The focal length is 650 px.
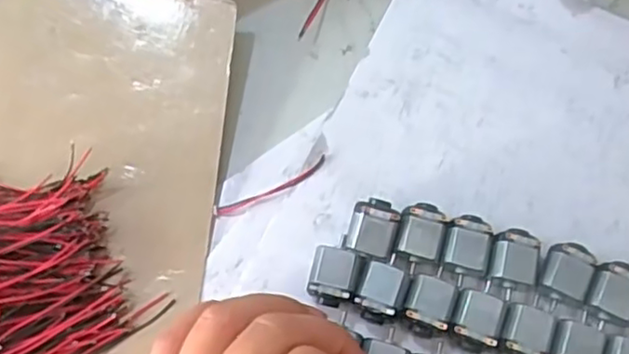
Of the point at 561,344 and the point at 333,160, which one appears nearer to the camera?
the point at 561,344

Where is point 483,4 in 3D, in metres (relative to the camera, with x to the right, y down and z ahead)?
(0.080, -0.082, 0.311)

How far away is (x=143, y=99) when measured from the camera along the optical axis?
0.296 metres

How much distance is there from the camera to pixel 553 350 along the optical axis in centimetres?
24.9

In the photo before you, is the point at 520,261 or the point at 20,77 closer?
the point at 520,261

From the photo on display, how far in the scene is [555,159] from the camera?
290 millimetres

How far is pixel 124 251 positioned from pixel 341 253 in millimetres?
95

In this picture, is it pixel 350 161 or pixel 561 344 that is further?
pixel 350 161

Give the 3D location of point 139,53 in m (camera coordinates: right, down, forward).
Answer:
(-0.081, -0.057, 0.302)

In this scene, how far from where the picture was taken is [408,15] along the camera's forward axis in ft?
1.023

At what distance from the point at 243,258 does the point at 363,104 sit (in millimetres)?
89

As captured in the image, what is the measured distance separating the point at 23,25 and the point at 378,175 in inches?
7.08

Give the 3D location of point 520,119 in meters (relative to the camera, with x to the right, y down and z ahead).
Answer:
(0.094, -0.026, 0.297)

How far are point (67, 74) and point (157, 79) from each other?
0.138ft

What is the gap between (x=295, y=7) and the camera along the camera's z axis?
32.2 cm

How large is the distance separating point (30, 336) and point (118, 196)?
0.067 m

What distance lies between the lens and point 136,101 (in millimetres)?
296

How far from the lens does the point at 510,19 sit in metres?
0.309

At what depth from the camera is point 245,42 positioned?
316 mm

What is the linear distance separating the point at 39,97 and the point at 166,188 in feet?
0.244

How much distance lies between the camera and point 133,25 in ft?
0.999
